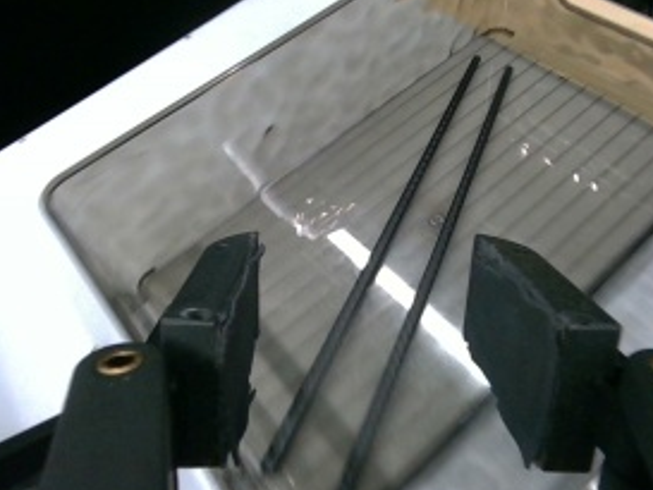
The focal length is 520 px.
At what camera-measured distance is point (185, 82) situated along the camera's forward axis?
32.2 centimetres

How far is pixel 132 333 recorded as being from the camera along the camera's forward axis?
155 millimetres

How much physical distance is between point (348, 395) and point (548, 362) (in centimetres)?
14.6

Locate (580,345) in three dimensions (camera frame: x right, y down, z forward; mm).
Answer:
(34, 13, 70)

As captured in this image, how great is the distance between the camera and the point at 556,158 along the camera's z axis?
0.253m

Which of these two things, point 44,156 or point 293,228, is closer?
point 293,228

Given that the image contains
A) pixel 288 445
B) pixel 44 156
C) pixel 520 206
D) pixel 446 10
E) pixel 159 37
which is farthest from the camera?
pixel 159 37

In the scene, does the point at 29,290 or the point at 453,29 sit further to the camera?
the point at 453,29

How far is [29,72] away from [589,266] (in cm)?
38.0

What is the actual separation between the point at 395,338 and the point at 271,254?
0.072 m

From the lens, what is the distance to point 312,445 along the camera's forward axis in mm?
202

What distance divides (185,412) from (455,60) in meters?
0.275

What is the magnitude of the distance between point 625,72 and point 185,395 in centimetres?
27.8

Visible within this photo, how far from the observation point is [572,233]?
0.231m

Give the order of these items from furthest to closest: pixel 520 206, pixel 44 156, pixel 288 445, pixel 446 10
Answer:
1. pixel 44 156
2. pixel 446 10
3. pixel 520 206
4. pixel 288 445

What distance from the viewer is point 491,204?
0.245 metres

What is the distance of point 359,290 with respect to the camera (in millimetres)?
232

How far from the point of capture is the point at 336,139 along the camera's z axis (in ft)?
0.910

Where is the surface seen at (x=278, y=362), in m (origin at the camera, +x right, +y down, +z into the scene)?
(-0.020, 0.050, 0.222)

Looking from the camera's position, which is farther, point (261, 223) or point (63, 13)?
point (63, 13)

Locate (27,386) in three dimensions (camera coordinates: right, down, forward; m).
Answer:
(-0.136, 0.064, 0.232)

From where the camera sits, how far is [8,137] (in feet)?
1.206

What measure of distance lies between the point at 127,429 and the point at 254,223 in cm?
20.6
